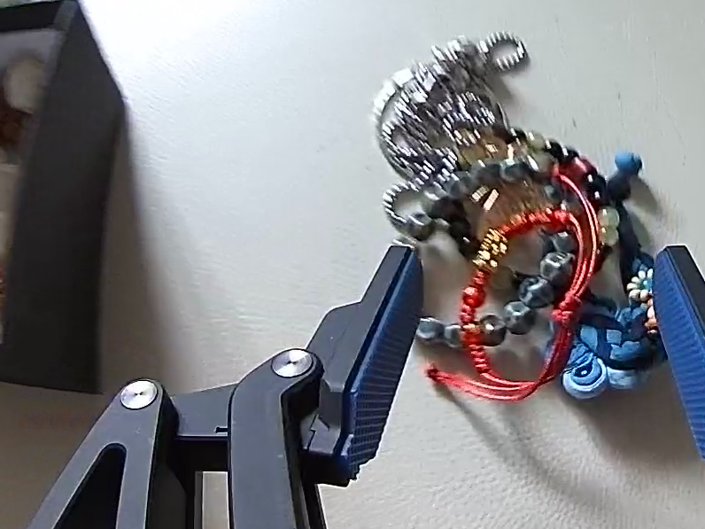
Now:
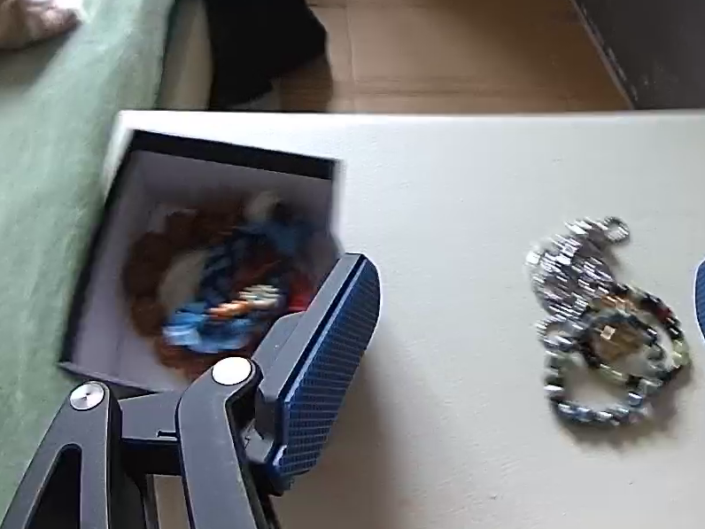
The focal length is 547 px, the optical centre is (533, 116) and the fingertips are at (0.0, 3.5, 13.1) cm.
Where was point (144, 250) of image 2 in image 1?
out of view
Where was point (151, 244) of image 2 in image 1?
out of view
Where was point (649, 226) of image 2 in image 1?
[563, 43]
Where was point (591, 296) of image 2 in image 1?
[462, 147]
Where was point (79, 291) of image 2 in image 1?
out of view
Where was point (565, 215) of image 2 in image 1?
[437, 37]
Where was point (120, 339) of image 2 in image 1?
out of view
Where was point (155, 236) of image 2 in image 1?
out of view
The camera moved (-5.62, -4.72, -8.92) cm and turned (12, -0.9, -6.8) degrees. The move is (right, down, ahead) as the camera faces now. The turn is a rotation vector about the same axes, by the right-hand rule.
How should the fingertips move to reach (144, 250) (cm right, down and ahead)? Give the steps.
In image 1: out of view, so can't triangulate
Estimated depth ≈ 19.6 cm
Right of the camera ≈ -17.6 cm
Down from the camera ≈ 6.1 cm
From the fingertips = (right, down, depth) − fingertips = (-17.6, 6.1, 19.6) − (0.0, 3.5, 13.1) = (-17.6, 2.6, 6.5) cm
Would the fingertips close on that exact spot? no
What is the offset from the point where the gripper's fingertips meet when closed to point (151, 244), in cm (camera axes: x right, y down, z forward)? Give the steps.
In image 1: out of view, so can't triangulate
Estimated depth ≈ 20.1 cm
Right of the camera ≈ -17.5 cm
Down from the camera ≈ 5.9 cm
From the fingertips = (right, down, depth) − fingertips = (-17.5, 5.9, 20.1) − (0.0, 3.5, 13.1) = (-17.5, 2.4, 7.0) cm
Would the fingertips close on that exact spot? no
